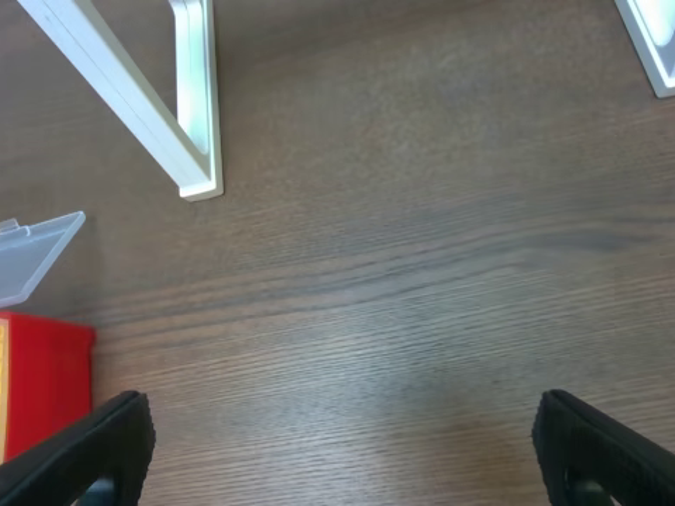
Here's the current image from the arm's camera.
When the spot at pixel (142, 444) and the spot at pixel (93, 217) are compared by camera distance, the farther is the spot at pixel (93, 217).
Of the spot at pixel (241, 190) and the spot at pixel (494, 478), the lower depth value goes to the spot at pixel (494, 478).
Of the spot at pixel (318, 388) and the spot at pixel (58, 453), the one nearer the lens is the spot at pixel (58, 453).
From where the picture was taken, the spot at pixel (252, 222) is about 28.9 cm away.
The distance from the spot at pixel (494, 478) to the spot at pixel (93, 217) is 29.6 cm.
